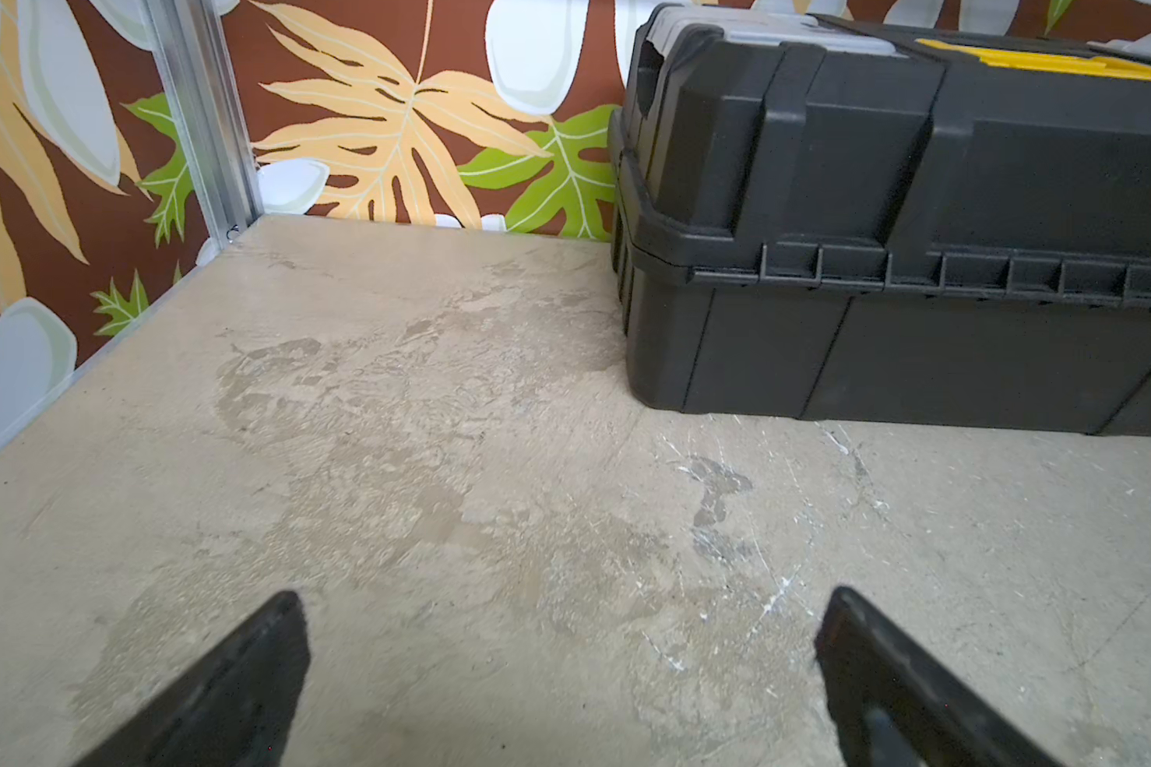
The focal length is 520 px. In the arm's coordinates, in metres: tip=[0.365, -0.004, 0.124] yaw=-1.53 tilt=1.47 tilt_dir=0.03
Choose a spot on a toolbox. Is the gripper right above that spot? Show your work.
Toolbox: pixel (941, 228)
Where the gripper would land: below the picture
Error right in the picture ≈ 0.168 m
Error up in the picture ≈ 0.168 m
Picture right, in the arm's axes = (cos(yaw), sin(yaw)) = (cos(-1.53), sin(-1.53)) = (0.041, -0.999)
Picture up, in the arm's axes = (-sin(yaw), cos(yaw)) = (0.999, 0.041)
Move = error right × picture right + error up × picture up = 0.168 × (0.041, -0.999) + 0.168 × (0.999, 0.041) = (0.175, -0.161) m
Goal = tip + move = (0.365, -0.004) + (0.175, -0.161) = (0.540, -0.165) m
Distance to move = √(0.175² + (-0.161)²) = 0.238 m
Lined up (within 0.02 m)? 0.238 ≥ 0.02, so no
